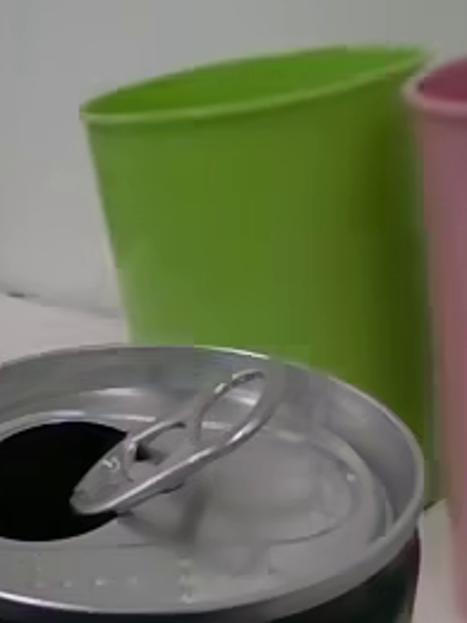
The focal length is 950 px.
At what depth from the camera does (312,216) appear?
403 mm

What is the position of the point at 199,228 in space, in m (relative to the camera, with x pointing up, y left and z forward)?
(0.035, 0.015, 0.407)

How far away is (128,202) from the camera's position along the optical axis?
1.382 ft

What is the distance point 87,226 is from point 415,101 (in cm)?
51.4

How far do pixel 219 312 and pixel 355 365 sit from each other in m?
0.07

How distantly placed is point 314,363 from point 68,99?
41.9 centimetres

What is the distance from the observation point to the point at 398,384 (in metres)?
0.45

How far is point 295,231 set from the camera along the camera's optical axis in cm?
40.5

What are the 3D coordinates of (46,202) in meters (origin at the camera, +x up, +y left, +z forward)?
(0.096, 0.166, 0.837)

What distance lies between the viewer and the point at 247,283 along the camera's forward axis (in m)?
0.41

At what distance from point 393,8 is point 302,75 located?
0.218 feet

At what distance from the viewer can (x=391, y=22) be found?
539 mm

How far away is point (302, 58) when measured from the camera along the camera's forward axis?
1.703ft

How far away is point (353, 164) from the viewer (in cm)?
40.2

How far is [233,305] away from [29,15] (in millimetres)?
436

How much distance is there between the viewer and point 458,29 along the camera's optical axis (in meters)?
0.52

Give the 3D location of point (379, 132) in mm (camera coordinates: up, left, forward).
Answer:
(73, -59, 404)
